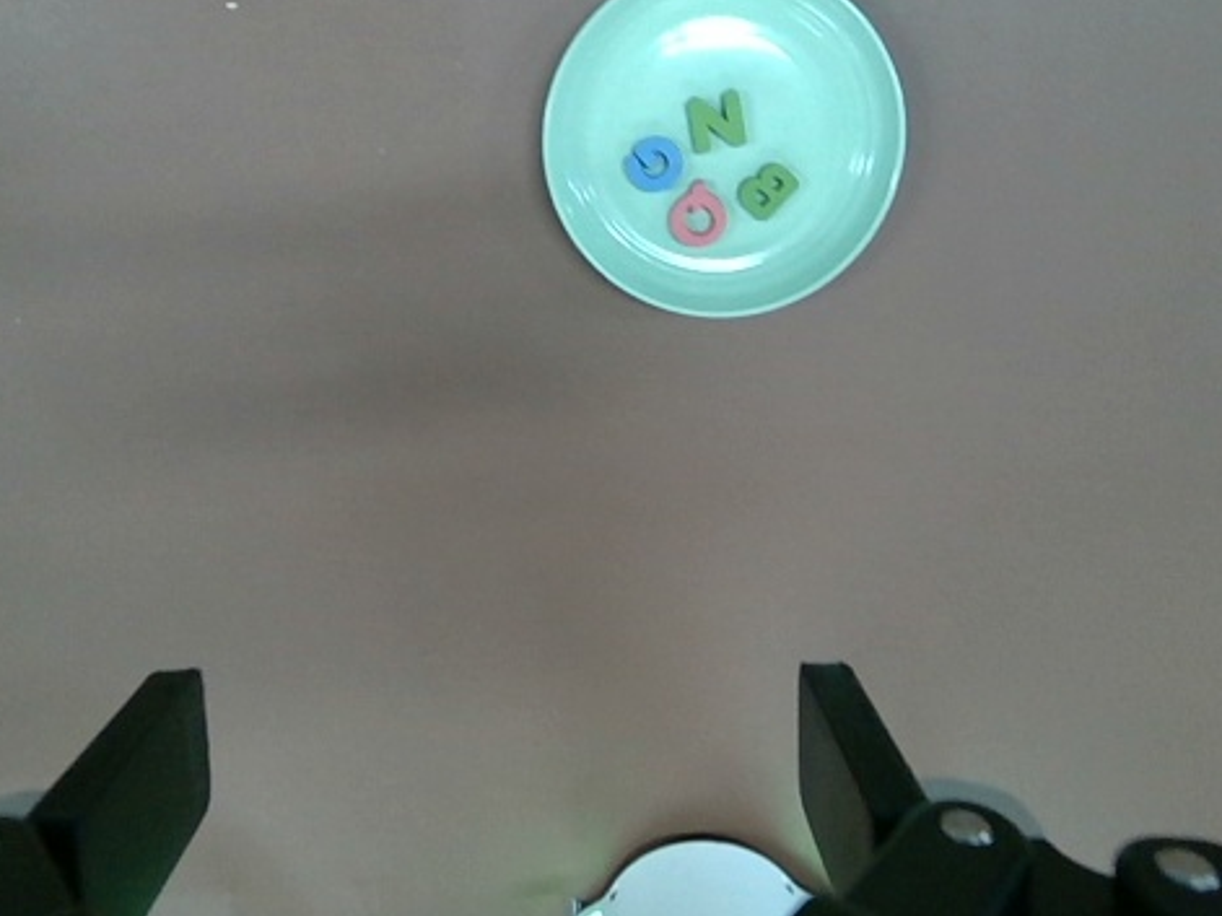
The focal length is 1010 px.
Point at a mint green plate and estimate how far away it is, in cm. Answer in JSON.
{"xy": [722, 138], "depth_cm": 57.4}
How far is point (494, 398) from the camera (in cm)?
62.8
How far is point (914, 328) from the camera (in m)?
0.601
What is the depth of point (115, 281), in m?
0.622
